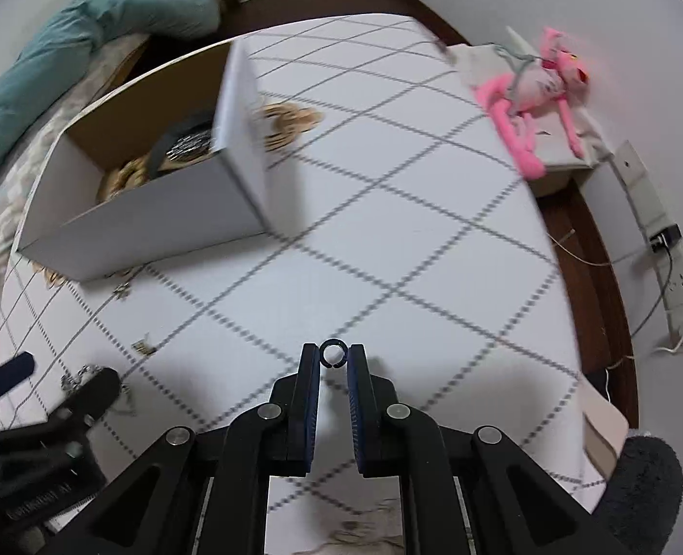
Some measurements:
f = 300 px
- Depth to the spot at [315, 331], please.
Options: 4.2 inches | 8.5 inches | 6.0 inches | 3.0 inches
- 6.0 inches
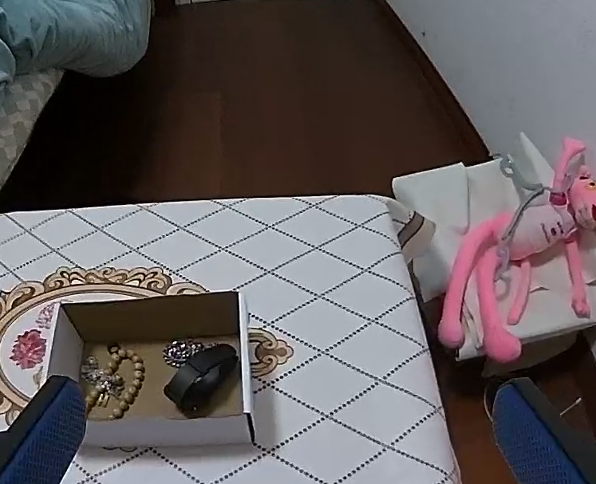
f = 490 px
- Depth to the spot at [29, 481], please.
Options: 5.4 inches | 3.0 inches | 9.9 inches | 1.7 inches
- 3.0 inches
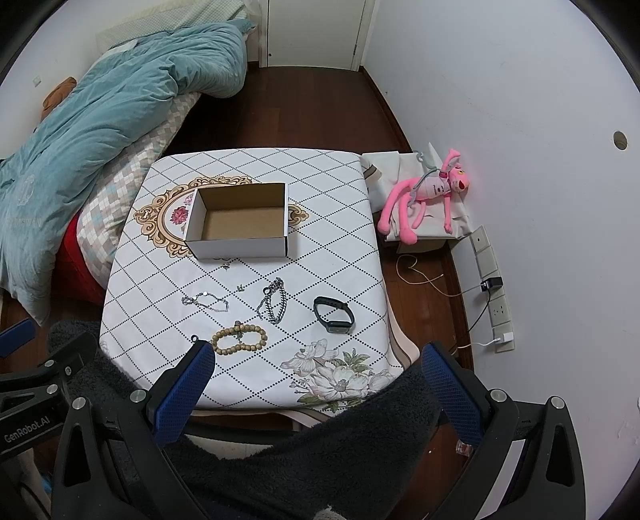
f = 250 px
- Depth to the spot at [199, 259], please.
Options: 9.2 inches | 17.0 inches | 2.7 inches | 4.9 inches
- 17.0 inches
